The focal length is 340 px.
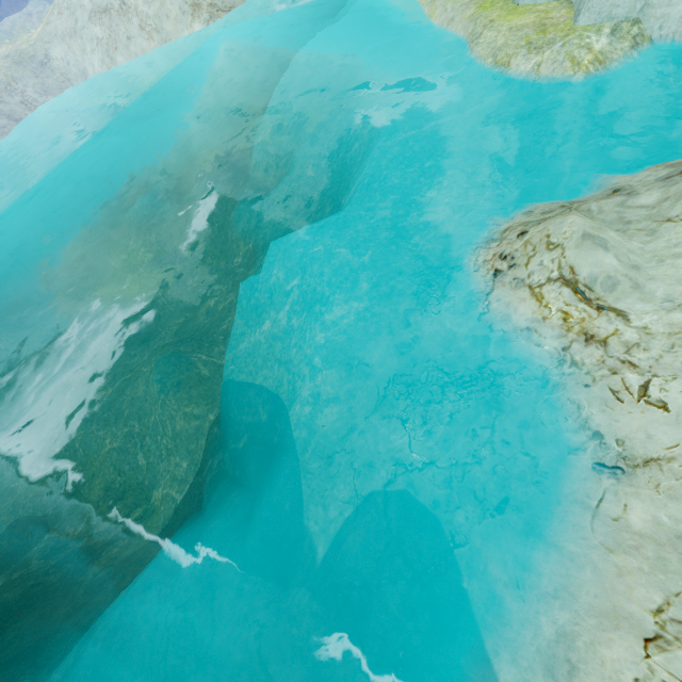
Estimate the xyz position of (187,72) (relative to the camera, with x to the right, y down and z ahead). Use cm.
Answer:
(-1163, -2024, 2575)

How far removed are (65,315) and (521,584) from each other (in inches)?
943

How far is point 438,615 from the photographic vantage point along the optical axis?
13.4 ft

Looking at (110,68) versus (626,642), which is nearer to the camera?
(626,642)

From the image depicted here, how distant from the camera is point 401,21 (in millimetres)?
16031

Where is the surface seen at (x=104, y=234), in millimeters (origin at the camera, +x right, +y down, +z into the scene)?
(-14720, -6612, 21266)

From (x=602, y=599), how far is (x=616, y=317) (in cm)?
338

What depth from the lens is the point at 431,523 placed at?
4598mm

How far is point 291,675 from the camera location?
4.55 meters

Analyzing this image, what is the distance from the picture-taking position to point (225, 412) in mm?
9922

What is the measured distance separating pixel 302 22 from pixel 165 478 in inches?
1312

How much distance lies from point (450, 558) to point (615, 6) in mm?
12940

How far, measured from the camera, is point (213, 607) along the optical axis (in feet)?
18.0

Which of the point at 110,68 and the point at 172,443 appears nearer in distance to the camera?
the point at 172,443

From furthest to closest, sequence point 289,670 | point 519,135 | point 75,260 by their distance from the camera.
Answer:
point 75,260 → point 519,135 → point 289,670

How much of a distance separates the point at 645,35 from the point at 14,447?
1171 inches

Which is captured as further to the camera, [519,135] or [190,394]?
[190,394]

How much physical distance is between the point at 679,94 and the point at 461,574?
11.4 metres

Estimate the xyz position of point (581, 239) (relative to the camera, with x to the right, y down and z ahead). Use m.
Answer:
(3.48, -1.47, 4.94)

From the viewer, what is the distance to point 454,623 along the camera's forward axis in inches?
155

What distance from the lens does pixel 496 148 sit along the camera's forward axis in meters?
8.37

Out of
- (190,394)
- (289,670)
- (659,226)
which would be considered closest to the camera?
(289,670)

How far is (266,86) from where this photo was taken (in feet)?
83.1
